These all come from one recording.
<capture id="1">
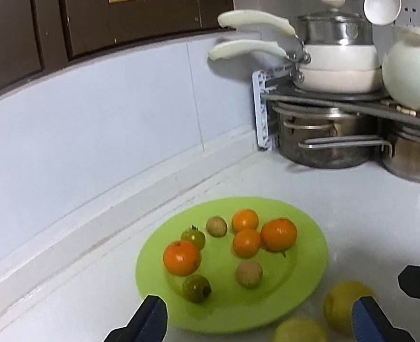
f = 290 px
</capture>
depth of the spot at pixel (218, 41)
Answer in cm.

49.4

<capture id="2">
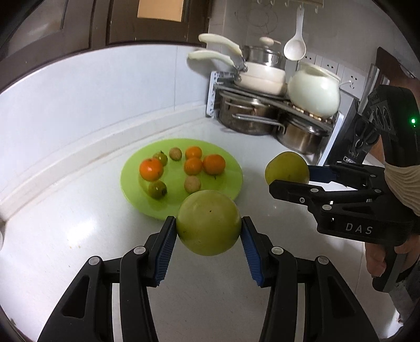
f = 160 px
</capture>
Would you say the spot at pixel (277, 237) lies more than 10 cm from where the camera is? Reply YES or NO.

YES.

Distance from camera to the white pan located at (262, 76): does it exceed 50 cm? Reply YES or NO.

NO.

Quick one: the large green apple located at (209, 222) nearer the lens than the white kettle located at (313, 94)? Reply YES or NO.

YES.

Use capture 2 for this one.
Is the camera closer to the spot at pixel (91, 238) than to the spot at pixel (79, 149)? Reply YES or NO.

YES.

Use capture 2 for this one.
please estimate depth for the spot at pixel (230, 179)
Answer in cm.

28.7

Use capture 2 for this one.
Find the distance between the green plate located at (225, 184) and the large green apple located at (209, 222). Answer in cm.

18.5

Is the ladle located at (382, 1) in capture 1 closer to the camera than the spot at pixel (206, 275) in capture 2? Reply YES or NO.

NO.

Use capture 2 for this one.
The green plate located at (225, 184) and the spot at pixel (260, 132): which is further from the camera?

spot at pixel (260, 132)

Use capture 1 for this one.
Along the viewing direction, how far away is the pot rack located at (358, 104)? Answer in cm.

41.4

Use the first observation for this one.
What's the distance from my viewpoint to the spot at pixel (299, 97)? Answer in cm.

47.4

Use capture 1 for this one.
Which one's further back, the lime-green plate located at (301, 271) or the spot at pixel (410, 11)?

spot at pixel (410, 11)

